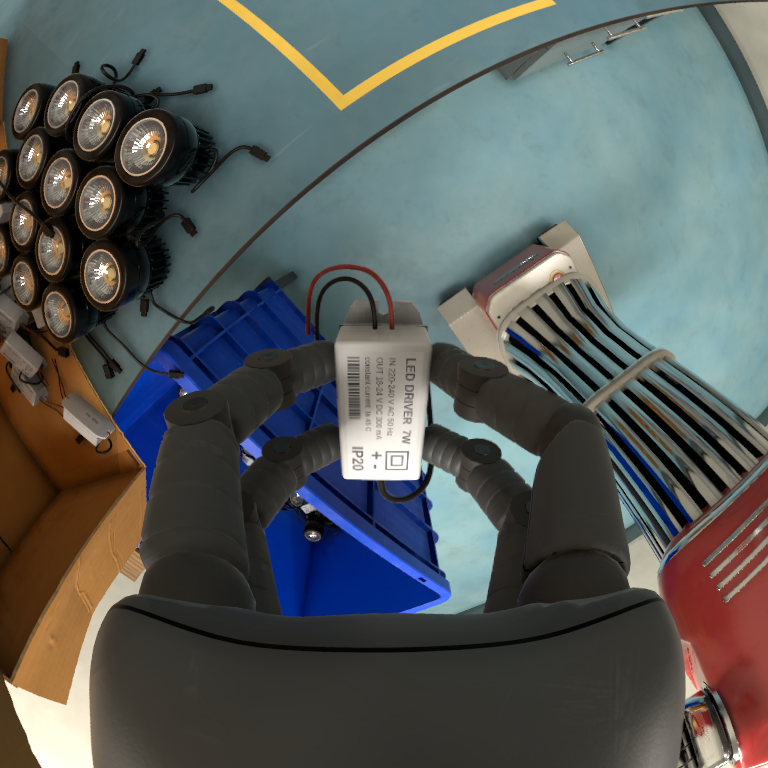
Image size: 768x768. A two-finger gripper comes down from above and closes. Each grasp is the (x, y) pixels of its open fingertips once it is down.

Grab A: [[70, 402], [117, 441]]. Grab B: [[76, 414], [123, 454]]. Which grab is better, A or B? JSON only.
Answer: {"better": "A", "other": "slips"}

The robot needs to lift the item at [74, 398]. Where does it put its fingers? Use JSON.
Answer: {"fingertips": [[69, 388], [117, 432]]}

